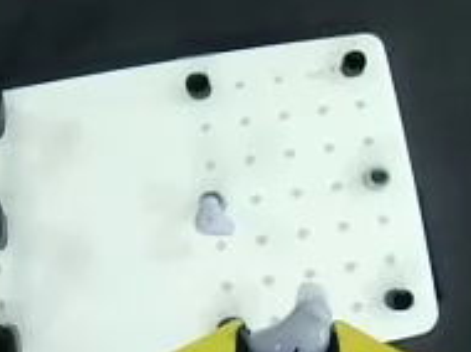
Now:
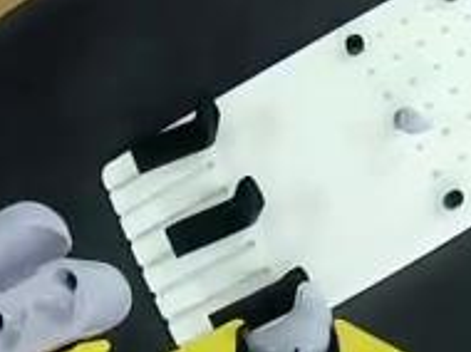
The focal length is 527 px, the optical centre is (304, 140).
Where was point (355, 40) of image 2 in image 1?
[200, 81]
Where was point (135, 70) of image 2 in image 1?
out of view
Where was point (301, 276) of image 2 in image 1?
[8, 343]
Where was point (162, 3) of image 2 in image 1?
out of view
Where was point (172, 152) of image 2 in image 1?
out of view
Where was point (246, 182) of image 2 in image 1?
out of view
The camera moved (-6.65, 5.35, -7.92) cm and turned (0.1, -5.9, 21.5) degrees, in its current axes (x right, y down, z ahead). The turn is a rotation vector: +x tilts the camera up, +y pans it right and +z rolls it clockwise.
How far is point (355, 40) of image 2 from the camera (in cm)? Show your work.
Same point in image 1: (200, 81)
Lens distortion: small
With the camera's turn undone = (200, 81) rotated by (-0.1, 5.9, -21.5) degrees = (240, 114)
Disparity in x = 240 − 355 = -115 px
Pixels from centre = 240 − 304 = -64 px
Depth = (focal length × move right − pixels from centre × move ahead) ÷ disparity = (527 × (-6.65) − (-64) × (-7.92)) ÷ (-115) = (-3504.55 − 506.88) ÷ (-115) = -4011.43 ÷ (-115) = 34.9 cm
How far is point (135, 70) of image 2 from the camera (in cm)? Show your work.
Same point in image 1: out of view, so can't triangulate
Depth ≈ 38.1 cm
